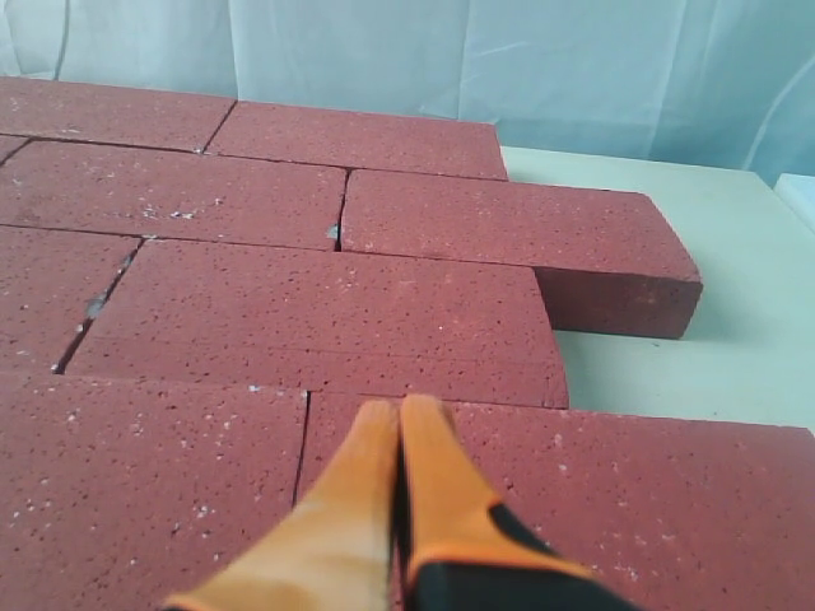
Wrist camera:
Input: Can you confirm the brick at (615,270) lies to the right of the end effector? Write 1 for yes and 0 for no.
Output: 1
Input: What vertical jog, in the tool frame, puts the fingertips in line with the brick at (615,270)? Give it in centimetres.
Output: 6.4 centimetres down
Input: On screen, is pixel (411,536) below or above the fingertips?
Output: below
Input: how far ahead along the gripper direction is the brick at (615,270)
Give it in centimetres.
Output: 27.7 centimetres
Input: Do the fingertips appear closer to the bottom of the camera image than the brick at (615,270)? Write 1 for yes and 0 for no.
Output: 1
